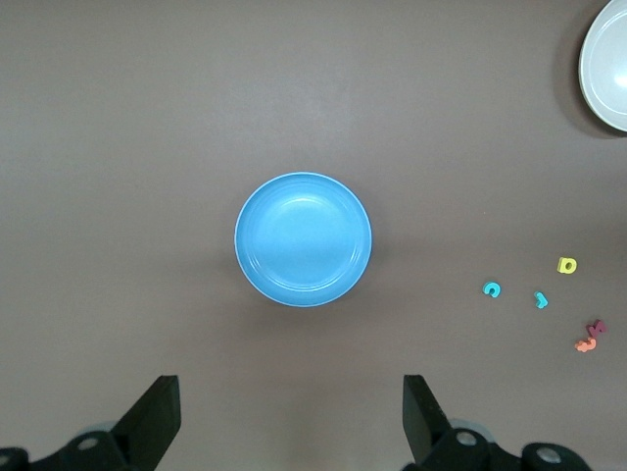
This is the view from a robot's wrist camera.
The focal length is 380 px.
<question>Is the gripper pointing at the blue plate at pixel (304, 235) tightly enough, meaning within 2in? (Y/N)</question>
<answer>Y</answer>
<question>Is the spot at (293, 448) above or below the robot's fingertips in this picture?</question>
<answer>Below</answer>
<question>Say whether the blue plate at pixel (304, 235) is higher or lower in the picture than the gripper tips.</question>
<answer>Higher</answer>
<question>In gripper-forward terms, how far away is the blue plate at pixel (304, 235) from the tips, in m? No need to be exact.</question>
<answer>Approximately 0.40m</answer>
